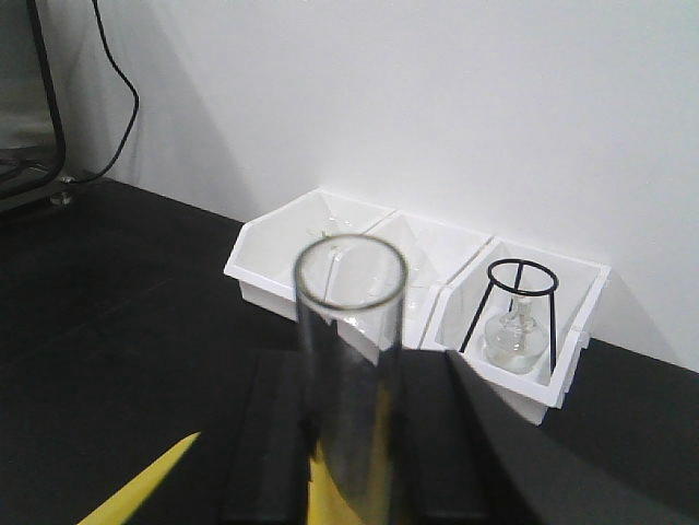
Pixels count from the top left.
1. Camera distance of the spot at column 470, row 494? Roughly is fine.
approx. 3 inches
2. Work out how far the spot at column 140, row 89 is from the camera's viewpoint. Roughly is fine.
approx. 43 inches
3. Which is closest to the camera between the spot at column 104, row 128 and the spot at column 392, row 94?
the spot at column 392, row 94
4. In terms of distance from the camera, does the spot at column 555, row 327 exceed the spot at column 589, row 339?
no
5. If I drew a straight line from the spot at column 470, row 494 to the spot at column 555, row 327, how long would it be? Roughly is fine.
approx. 24 inches
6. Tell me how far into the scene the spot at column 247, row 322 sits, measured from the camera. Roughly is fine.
approx. 30 inches
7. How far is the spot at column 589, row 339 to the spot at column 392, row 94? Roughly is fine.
approx. 17 inches
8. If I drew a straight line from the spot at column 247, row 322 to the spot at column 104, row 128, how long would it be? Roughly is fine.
approx. 27 inches
